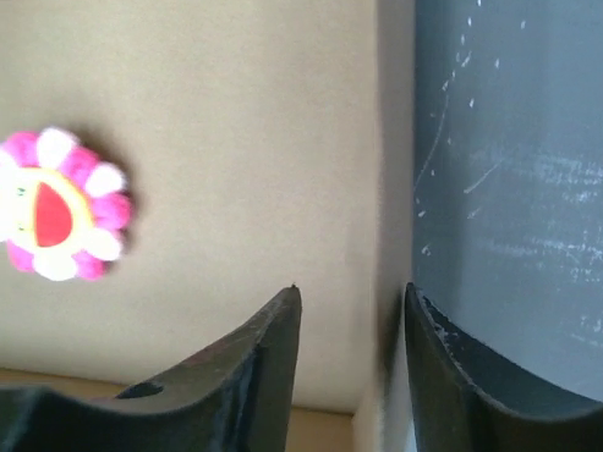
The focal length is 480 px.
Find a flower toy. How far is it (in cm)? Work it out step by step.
Pixel: (53, 200)
Endpoints: (51, 128), (51, 279)
Apparent size = 279 − 128 = 151 px
Real size ≈ 6.4 cm
Distance from the camera = focal length × real size ÷ apparent size = 480 × 6.4 ÷ 151 = 20.3 cm
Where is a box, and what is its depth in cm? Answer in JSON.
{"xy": [233, 69], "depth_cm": 18.7}
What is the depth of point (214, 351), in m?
0.093
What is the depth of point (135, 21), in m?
0.192
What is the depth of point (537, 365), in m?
0.184
